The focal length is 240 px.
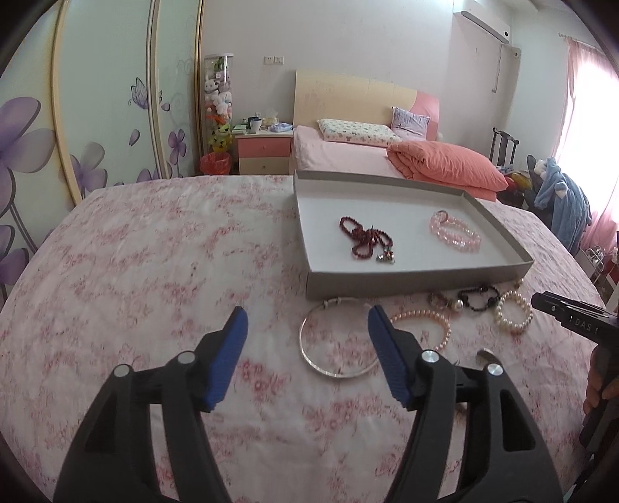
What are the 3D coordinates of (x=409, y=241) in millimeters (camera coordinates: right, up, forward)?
(126, 14, 281)

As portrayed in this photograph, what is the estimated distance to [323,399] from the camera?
13.8 cm

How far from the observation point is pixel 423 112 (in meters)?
1.903

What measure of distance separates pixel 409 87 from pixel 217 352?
8.617 ft

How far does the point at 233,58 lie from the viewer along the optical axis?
1.491 meters

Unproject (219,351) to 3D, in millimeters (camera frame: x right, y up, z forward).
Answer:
(-34, -37, 79)

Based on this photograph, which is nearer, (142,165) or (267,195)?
(267,195)

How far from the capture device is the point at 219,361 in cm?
7.6

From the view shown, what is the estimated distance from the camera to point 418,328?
0.186 metres

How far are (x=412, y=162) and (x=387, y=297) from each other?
128.0 cm

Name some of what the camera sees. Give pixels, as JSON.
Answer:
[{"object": "dark red bead string", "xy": [366, 240]}, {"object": "silver bangle", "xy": [336, 341]}]

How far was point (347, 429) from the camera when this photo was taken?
0.121m

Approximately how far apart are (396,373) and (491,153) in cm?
286.3

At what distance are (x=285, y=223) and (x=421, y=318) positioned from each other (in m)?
0.187

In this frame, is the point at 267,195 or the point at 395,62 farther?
the point at 395,62

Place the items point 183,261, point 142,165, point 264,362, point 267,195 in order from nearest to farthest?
1. point 264,362
2. point 183,261
3. point 267,195
4. point 142,165

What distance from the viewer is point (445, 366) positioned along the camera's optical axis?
0.064 metres

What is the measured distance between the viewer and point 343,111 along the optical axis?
1.889 meters
